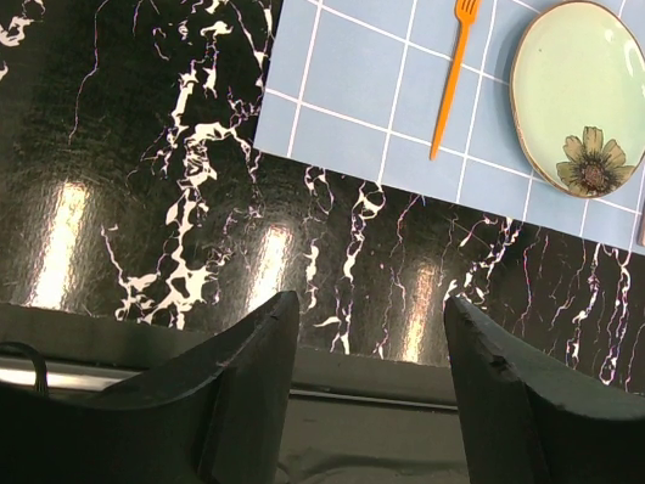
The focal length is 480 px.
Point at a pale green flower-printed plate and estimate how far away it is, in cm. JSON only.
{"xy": [581, 88], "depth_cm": 49.6}
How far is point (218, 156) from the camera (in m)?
0.361
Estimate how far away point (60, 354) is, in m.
0.328
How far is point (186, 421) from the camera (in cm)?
6.4
